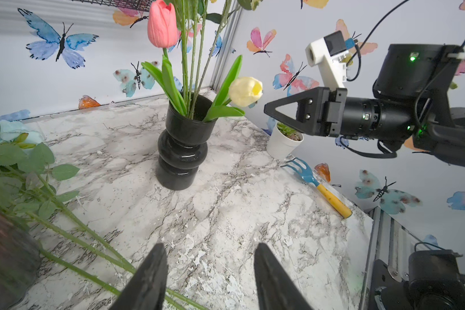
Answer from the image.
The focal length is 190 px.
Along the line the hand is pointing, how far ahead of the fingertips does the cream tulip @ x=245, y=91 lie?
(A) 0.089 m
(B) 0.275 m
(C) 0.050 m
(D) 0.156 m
D
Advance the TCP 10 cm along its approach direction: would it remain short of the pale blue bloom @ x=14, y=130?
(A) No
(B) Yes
B
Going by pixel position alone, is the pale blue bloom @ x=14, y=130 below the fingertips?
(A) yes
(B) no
B
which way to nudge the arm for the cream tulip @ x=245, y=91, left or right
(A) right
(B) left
A
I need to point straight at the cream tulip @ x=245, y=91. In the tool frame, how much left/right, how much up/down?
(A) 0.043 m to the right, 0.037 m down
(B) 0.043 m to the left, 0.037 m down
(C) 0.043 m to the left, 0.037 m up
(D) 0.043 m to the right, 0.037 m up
D
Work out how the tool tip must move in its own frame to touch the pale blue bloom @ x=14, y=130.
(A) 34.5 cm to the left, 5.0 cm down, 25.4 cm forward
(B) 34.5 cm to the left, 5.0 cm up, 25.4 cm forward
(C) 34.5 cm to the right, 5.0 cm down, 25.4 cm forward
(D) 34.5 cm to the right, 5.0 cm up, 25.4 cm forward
A
